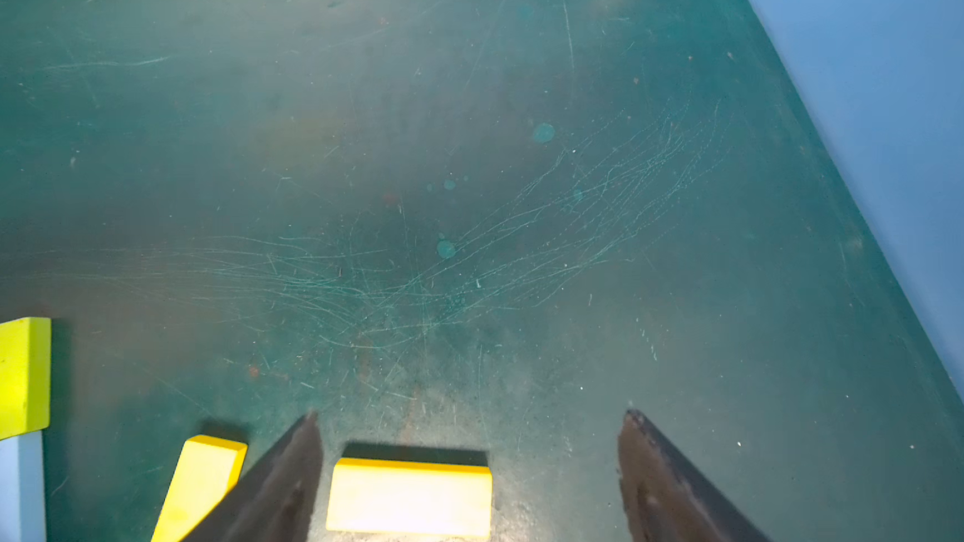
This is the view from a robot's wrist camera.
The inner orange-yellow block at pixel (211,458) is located 199 millimeters from the end effector's fingertips.
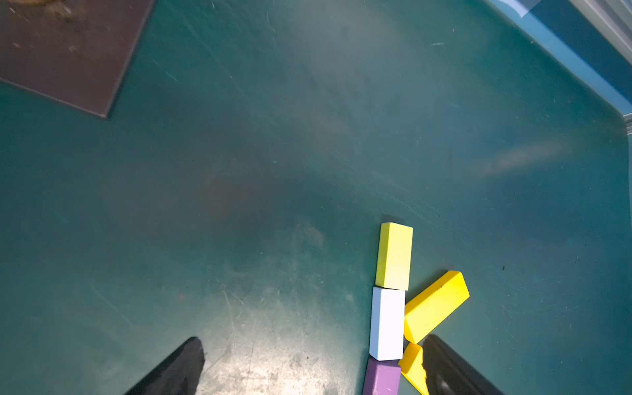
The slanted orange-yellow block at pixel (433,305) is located 186 millimeters from the end effector's fingertips.
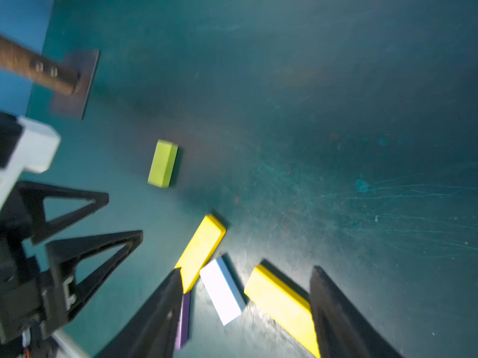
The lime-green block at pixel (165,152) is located 243 millimeters from the end effector's fingertips.
